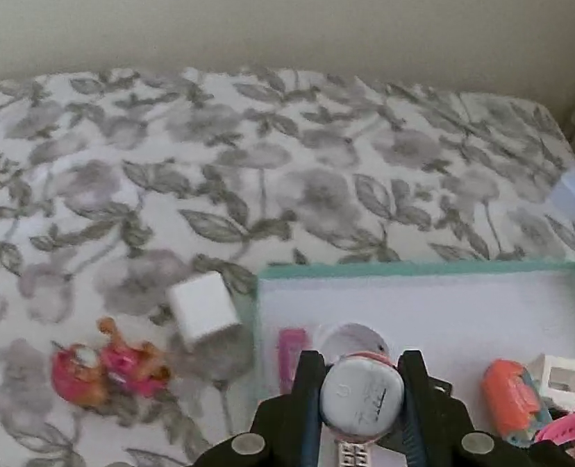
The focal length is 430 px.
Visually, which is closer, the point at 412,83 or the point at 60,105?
the point at 60,105

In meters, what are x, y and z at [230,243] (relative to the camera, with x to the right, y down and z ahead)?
(-0.046, 0.008, 0.348)

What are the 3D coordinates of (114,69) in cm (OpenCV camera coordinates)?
(-23.7, -21.8, 51.0)

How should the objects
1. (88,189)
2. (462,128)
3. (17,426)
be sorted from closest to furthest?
(17,426)
(88,189)
(462,128)

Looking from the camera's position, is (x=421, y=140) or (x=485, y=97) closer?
(x=421, y=140)

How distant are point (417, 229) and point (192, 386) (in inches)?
9.22

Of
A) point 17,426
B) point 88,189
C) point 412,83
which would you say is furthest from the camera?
point 412,83

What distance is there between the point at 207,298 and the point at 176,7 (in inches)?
14.66

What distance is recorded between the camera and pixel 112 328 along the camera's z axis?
0.883ft

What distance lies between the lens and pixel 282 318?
30.9cm

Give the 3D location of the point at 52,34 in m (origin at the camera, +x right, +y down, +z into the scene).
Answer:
(-0.322, -0.263, 0.462)

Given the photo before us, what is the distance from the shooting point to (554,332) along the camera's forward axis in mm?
312

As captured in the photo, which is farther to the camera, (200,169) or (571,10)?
(571,10)

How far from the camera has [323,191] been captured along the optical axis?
37.9cm

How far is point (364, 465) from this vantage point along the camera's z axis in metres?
0.235

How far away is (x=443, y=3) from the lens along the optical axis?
460mm

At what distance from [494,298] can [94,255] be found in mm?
340

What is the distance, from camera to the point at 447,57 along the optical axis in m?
0.518

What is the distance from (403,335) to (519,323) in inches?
4.29

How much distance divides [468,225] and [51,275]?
377 millimetres

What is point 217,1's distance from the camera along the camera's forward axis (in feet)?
1.509

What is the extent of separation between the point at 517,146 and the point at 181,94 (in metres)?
0.404

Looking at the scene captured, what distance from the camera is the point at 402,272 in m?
0.317
